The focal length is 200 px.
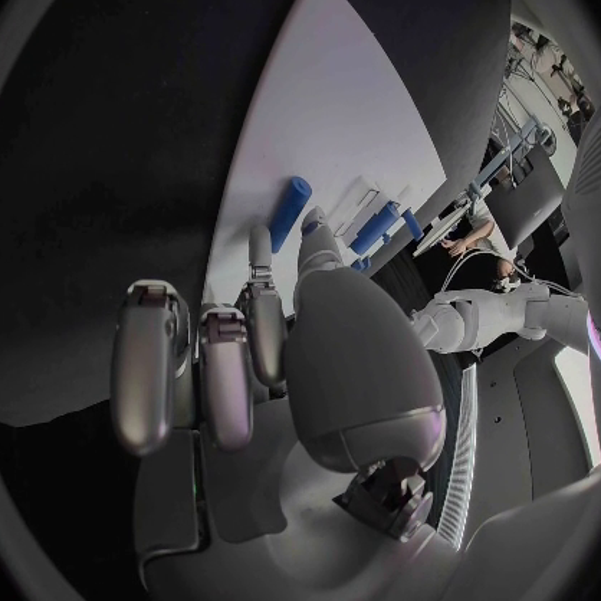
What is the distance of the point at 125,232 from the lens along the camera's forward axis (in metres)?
0.074

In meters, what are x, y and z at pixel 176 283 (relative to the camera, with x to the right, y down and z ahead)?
(-0.096, -0.009, 0.130)

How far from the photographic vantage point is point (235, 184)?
0.090 m

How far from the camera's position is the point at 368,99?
81 millimetres

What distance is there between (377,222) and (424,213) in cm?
36.6

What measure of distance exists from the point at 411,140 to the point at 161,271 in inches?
8.55

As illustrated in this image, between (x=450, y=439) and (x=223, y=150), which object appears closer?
(x=223, y=150)

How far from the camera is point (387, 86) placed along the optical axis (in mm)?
77

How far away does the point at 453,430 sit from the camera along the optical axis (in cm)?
158.7

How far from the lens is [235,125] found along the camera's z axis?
6.8cm

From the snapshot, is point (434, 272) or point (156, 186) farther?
point (434, 272)

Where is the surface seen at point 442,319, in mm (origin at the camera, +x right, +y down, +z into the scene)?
(290, 36, 335)

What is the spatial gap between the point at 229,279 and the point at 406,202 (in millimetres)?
237

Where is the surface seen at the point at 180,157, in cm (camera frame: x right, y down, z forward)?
(-5.3, -5.0, 6.5)

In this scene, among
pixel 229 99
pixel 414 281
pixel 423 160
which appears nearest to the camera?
pixel 229 99

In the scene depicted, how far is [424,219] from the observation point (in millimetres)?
473

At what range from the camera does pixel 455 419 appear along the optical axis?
169.4 cm

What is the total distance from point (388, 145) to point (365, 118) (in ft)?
0.147

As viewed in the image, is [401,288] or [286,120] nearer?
[286,120]

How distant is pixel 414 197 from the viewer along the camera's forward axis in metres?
0.243

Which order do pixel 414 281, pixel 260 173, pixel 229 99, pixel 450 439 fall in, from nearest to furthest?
pixel 229 99, pixel 260 173, pixel 450 439, pixel 414 281

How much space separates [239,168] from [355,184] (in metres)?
0.104

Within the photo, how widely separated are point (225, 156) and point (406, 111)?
12.5 cm
